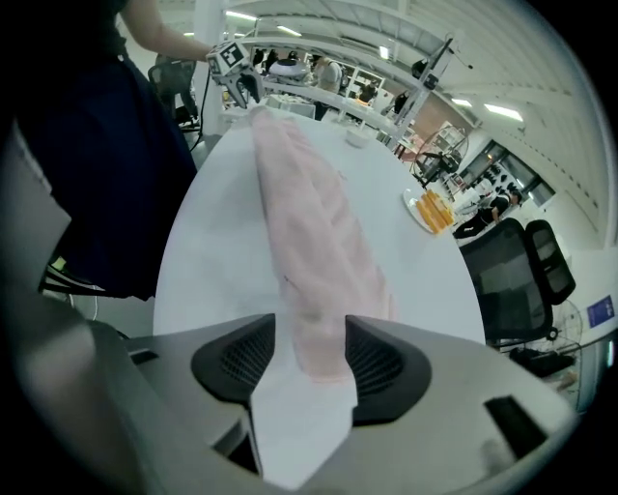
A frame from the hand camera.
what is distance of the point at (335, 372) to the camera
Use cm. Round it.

Roughly 13 centimetres from the viewpoint.

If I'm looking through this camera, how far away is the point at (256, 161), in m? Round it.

The point at (256, 161) sits about 0.28 metres away.

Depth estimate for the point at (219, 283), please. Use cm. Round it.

About 15 centimetres from the camera.

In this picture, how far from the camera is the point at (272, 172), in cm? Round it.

About 27 centimetres.

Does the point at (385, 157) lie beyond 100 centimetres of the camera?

Nope

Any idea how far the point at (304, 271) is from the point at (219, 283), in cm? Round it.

It's about 11 centimetres.

